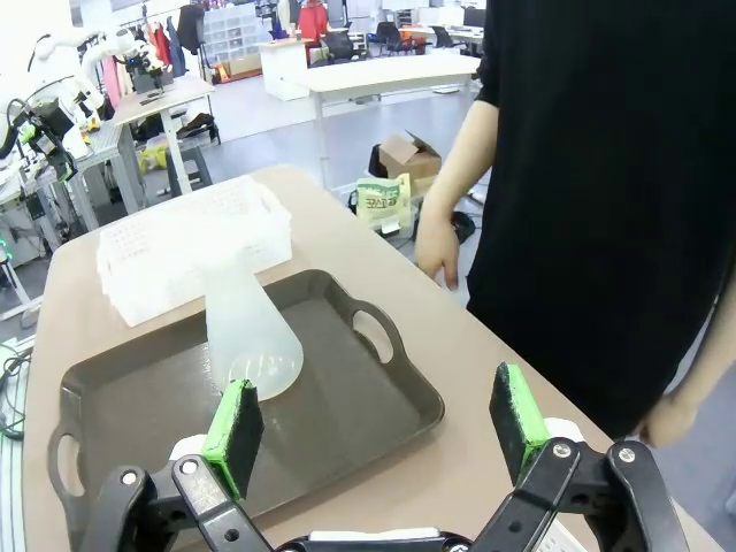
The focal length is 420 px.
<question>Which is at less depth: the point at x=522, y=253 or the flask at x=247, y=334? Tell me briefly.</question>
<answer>the flask at x=247, y=334</answer>
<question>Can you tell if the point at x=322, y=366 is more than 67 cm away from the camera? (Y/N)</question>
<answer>N</answer>
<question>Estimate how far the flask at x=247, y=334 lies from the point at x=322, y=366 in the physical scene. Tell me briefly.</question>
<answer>Roughly 10.4 cm in a straight line.</answer>
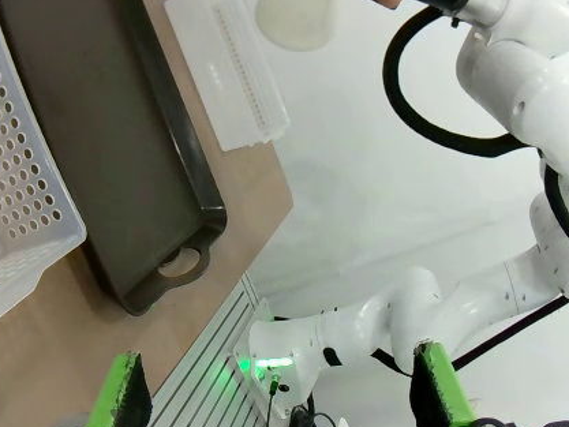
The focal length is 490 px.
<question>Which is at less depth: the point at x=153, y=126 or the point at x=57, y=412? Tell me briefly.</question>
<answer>the point at x=57, y=412</answer>
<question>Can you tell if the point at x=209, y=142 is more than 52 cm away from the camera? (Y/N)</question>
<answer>Y</answer>
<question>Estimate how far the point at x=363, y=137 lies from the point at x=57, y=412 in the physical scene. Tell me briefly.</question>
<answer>Roughly 153.3 cm in a straight line.</answer>
